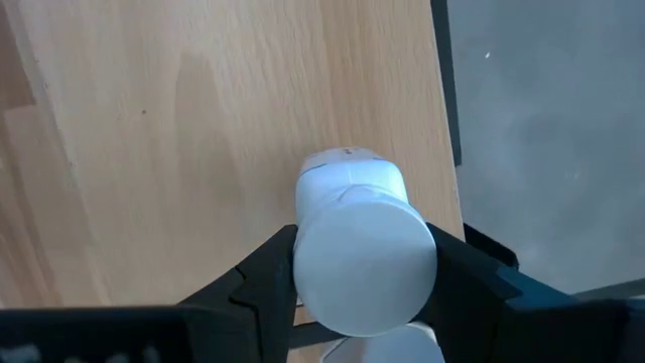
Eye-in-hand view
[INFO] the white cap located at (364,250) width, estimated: 0.037 metres.
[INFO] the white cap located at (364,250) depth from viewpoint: 0.083 metres.
